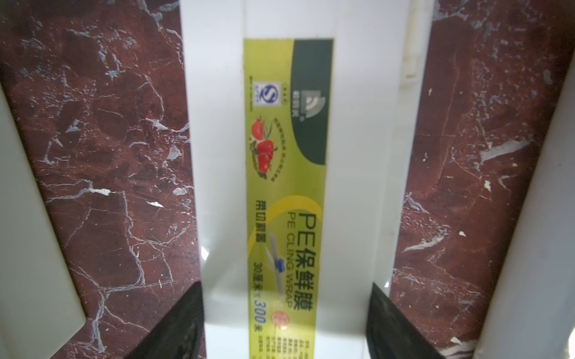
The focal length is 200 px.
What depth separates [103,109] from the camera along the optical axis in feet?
0.564

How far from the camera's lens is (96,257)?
204 mm

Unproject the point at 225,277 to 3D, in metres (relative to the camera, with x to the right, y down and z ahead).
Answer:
(-0.024, 0.039, 0.083)

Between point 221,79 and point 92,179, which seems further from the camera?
point 92,179

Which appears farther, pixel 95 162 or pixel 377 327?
pixel 95 162

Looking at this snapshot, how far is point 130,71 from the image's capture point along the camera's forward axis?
0.163 meters

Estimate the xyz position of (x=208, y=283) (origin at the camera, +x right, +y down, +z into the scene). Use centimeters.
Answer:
(-3.1, 4.1, 8.3)

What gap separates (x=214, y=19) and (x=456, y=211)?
204 millimetres

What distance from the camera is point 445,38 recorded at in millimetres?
140

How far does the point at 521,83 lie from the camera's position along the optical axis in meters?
0.141

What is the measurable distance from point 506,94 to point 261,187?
19.0 cm

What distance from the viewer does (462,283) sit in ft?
0.577

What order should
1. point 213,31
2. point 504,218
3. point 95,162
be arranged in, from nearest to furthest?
point 213,31, point 504,218, point 95,162

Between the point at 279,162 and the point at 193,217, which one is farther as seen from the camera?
the point at 193,217

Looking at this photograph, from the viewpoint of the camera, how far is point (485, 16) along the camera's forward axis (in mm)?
135

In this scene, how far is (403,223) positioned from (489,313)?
99 mm

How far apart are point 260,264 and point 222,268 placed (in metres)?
0.015

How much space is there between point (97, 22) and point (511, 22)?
11.82 inches

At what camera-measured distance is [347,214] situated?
76 mm

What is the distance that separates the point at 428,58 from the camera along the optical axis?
0.470 ft

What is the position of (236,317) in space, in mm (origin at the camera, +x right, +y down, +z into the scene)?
(-19, 56, 85)

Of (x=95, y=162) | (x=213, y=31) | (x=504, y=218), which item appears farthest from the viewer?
(x=95, y=162)

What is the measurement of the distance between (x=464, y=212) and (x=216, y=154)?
196 millimetres
